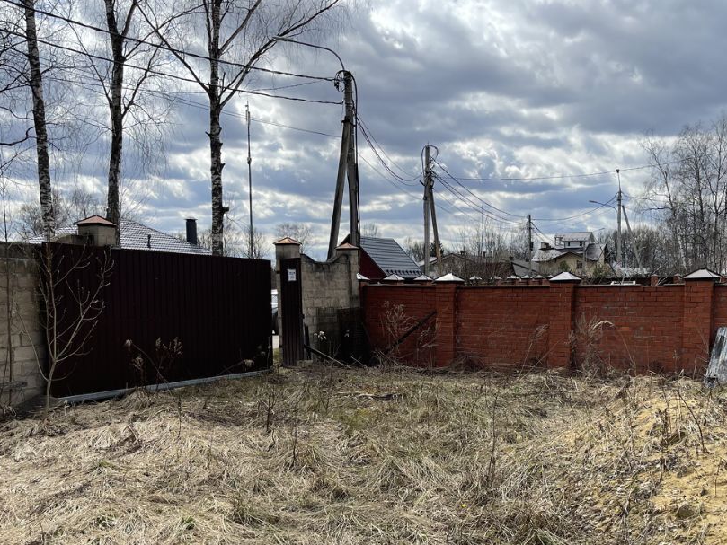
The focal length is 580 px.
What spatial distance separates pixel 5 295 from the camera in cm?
657

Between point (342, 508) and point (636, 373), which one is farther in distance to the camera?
point (636, 373)

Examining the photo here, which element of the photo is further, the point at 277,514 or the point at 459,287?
the point at 459,287

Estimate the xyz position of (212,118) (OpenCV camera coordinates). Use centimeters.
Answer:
(-300, -313, 1231)

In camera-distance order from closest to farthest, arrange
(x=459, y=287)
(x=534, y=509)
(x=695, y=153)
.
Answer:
(x=534, y=509)
(x=459, y=287)
(x=695, y=153)

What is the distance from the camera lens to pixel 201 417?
632 centimetres

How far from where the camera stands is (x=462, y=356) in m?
9.70

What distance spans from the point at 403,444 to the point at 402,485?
0.86 meters

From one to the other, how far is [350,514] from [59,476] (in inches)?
90.0

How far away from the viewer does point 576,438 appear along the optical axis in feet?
15.4

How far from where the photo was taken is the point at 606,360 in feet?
27.5

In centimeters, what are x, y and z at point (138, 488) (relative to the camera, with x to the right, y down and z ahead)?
(-153, 151, 426)

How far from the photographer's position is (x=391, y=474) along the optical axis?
4548 mm

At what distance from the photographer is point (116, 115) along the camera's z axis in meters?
12.3

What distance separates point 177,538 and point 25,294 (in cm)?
432

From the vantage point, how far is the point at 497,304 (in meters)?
9.36

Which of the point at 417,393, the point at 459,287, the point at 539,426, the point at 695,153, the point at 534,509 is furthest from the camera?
the point at 695,153

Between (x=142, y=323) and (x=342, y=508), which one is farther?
(x=142, y=323)

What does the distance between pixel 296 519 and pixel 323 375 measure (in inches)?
199

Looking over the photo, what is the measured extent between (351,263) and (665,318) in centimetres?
549

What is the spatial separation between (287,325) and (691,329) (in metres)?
6.28

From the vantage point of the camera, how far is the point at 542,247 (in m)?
63.9

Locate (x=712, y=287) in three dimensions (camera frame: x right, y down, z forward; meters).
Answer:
(4.89, 0.22, 7.49)
